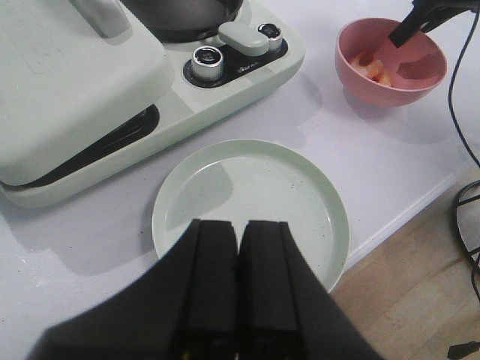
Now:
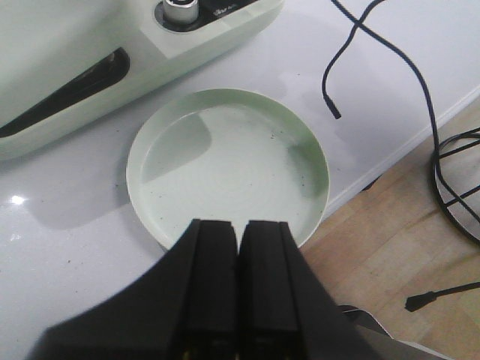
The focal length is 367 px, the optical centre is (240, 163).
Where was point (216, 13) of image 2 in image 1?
[240, 70]
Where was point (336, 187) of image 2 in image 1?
[357, 239]
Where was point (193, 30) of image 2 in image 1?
[218, 86]
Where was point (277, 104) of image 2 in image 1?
[297, 155]
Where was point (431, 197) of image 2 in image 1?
[454, 245]
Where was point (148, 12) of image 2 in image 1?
[178, 71]
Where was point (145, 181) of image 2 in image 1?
[168, 228]
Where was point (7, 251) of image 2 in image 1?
[35, 296]
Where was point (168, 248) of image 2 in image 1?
hidden
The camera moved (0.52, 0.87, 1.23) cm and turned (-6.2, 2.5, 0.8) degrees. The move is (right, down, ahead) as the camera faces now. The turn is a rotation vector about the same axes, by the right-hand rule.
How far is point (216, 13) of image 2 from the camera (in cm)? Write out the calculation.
In image 1: (240, 70)
Lens distortion: small
Corrected for the turn = (240, 70) rotated by (6.2, -2.5, -0.8) degrees = (222, 26)
Parallax in y = 26 - 13 = 13 px
Pixels from centre = 26 - 163 = -137 px
Depth = (focal length * move down - pixels from centre * move ahead) / parallax = (367 * 0.87 - (-137) * 1.23) / 13 = (319.29 - (-168.51)) / 13 = 487.8 / 13 = 37.5 cm
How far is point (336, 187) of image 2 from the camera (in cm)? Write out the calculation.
In image 1: (357, 239)
Lens distortion: small
Corrected for the turn = (357, 239) rotated by (6.2, -2.5, -0.8) degrees = (339, 196)
Parallax in y = 196 - 187 = 9 px, too small to triangulate
Depth by eye ~ 36.4 cm
